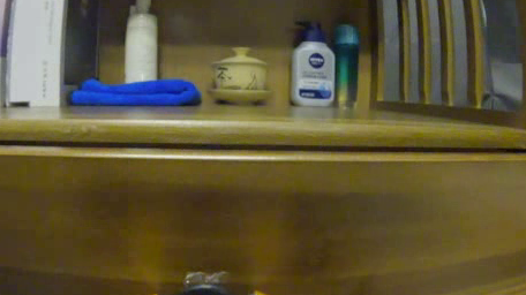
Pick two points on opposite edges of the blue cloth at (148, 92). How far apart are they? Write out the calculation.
Physical span ≈ 13.8 cm
Edges: (73, 92), (198, 92)
Apparent span = 198 − 73 = 125 px
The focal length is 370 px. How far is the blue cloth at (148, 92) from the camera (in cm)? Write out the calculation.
Distance = focal length × physical span / apparent span = 370 × 13.8 / 125 = 40.8 cm
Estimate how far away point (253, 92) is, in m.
0.460
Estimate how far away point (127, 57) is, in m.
0.479
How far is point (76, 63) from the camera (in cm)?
41.5
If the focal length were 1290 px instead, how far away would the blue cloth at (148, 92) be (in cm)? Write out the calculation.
Distance = focal length × physical span / apparent span = 1290 × 13.8 / 125 = 142.4 cm
